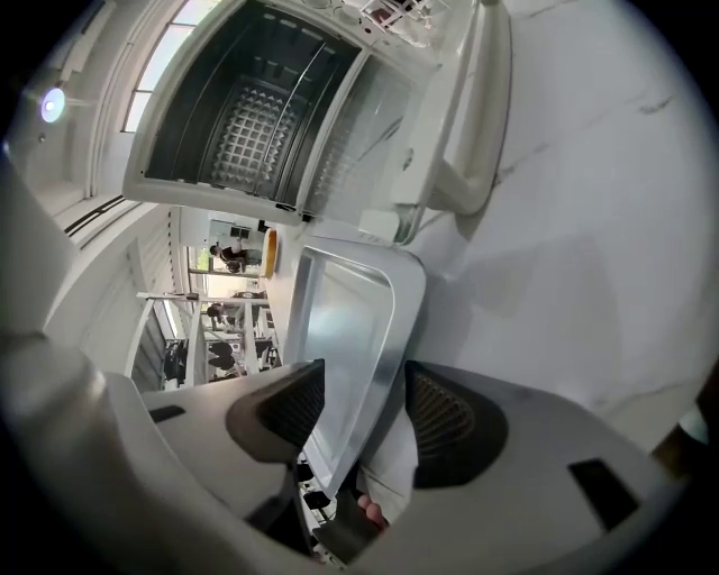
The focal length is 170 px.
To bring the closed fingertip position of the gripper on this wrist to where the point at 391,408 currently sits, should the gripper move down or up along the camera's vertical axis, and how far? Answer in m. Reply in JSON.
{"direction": "down", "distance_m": 0.041}

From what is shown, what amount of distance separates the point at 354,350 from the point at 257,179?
1.497ft

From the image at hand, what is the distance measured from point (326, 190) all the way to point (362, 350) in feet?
0.704

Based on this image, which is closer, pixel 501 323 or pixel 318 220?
pixel 501 323

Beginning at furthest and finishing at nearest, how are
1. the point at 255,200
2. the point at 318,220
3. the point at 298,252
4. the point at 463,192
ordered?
the point at 298,252 → the point at 318,220 → the point at 255,200 → the point at 463,192

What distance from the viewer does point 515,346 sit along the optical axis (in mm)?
63

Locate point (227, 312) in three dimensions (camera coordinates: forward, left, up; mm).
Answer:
(2034, 1922, -432)

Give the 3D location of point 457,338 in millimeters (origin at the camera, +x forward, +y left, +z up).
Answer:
(87, -54, -32)

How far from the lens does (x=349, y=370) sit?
0.516ft

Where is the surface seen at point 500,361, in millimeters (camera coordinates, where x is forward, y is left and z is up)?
(68, -69, -40)

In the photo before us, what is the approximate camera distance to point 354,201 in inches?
6.78

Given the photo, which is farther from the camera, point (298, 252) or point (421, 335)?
point (298, 252)

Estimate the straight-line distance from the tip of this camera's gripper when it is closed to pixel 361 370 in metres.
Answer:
0.048

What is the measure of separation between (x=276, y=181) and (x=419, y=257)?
0.441 meters

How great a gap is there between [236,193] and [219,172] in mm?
255

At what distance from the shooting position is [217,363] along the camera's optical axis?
50.36 inches

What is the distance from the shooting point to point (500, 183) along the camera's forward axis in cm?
7.1

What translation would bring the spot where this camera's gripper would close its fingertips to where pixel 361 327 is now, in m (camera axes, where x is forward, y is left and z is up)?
(0.042, -0.006, 0.013)

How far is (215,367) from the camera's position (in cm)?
123.6

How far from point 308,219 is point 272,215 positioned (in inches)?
2.86

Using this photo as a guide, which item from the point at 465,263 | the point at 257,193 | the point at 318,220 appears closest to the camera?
the point at 465,263

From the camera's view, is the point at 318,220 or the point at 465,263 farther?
the point at 318,220

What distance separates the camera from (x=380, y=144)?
14.6 cm

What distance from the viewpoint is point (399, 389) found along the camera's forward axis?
107mm

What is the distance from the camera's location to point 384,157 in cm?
14.0

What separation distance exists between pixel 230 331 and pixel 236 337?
394mm

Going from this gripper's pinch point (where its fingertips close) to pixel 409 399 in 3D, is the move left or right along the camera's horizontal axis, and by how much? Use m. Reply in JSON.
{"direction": "right", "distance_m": 0.034}
